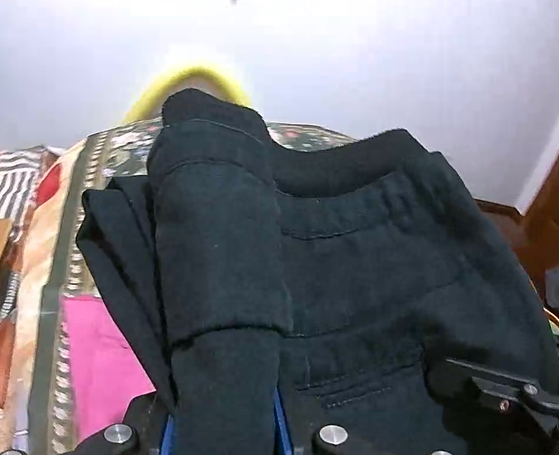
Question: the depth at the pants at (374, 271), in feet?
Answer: 0.5 feet

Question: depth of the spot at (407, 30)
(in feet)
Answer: 4.2 feet

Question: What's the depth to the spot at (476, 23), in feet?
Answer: 4.2 feet

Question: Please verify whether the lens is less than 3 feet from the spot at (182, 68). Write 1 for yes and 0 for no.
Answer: 0

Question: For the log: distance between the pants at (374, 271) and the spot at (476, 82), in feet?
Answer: 5.9 feet

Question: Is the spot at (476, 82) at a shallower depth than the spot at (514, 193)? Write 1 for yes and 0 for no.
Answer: 1

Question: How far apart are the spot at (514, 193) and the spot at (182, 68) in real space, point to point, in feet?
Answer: 7.0 feet

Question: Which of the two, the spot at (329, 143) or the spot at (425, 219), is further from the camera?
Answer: the spot at (329, 143)

